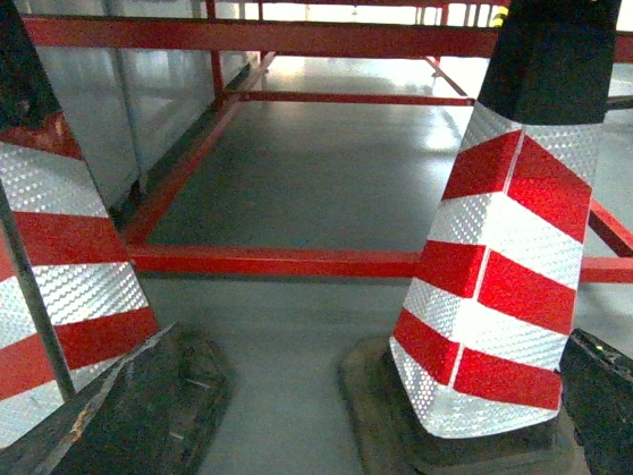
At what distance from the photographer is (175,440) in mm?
600

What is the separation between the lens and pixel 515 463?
61.7cm

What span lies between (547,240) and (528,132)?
12.5 centimetres

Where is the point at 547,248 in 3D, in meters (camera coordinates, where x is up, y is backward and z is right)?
(-0.012, -0.492, 0.252)

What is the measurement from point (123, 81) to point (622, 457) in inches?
50.42

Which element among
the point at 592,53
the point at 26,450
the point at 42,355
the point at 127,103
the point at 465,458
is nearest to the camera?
the point at 26,450

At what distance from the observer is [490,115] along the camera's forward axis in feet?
1.580

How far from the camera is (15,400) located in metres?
0.515

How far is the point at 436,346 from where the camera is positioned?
57.4 cm

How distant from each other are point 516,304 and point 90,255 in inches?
19.10

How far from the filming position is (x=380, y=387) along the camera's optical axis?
0.748m

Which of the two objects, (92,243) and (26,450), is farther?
(92,243)

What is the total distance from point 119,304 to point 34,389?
12.4 cm

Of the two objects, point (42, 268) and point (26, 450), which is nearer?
point (26, 450)

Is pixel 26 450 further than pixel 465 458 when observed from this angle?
No

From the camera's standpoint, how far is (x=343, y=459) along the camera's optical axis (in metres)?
0.664

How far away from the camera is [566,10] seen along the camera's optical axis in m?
0.415

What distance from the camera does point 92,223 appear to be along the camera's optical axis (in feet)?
1.718

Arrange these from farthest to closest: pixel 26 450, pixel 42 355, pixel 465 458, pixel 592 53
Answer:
1. pixel 465 458
2. pixel 42 355
3. pixel 592 53
4. pixel 26 450

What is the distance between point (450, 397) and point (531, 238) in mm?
222

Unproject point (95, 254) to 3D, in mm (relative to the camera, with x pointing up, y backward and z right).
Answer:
(-20, -529, -251)

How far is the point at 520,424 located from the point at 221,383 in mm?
438

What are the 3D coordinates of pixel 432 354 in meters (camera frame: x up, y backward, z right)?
(-0.151, -0.584, 0.150)
